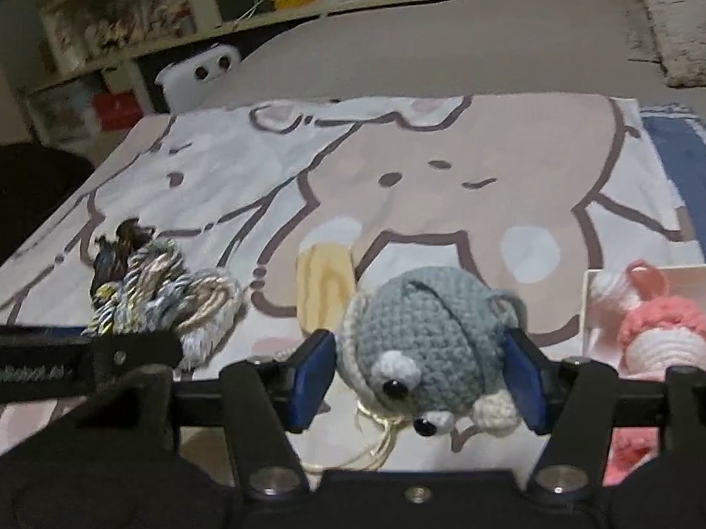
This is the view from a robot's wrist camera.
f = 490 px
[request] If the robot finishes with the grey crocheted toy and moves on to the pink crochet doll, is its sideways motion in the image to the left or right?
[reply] right
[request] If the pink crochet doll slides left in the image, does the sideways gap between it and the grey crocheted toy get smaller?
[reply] yes
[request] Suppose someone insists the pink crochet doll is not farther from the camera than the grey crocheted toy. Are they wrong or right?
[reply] wrong
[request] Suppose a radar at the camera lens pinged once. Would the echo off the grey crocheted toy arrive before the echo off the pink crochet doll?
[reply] yes
